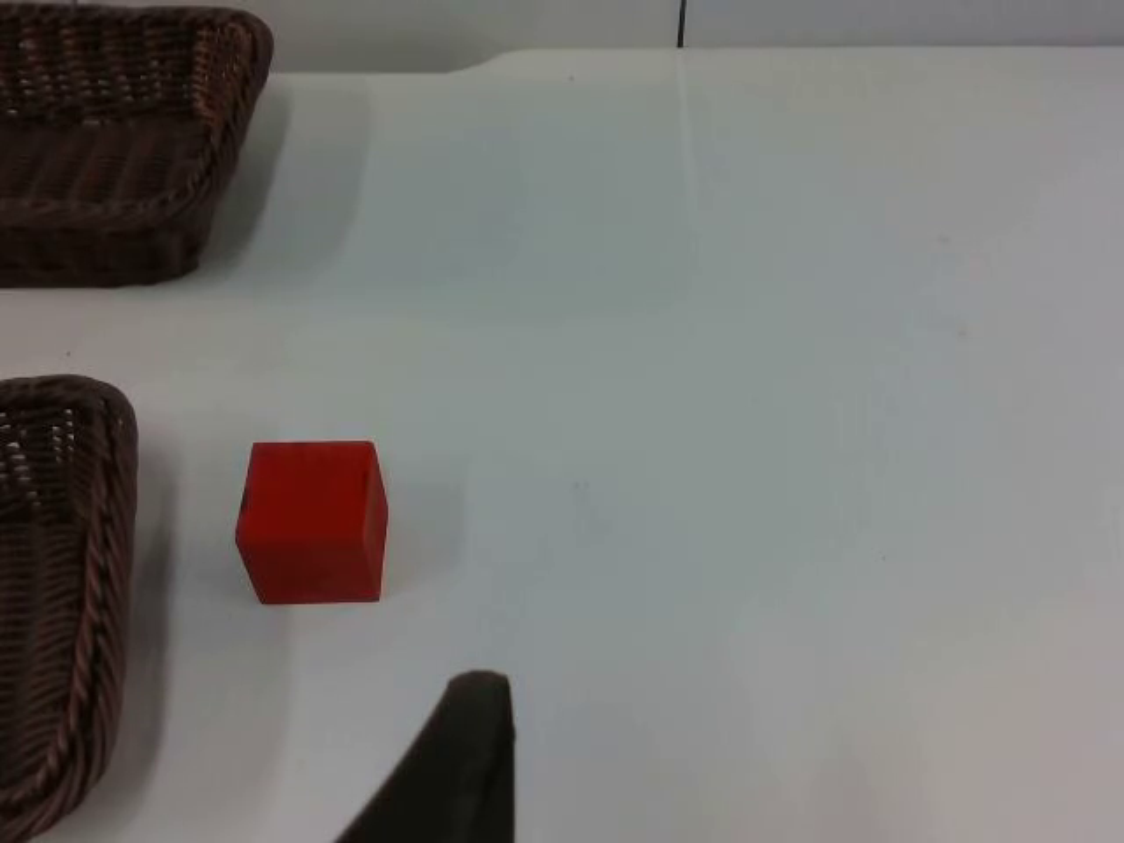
> is the red cube @ <311, 518> thinner than 1.2in across
Return JSON.
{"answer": false}
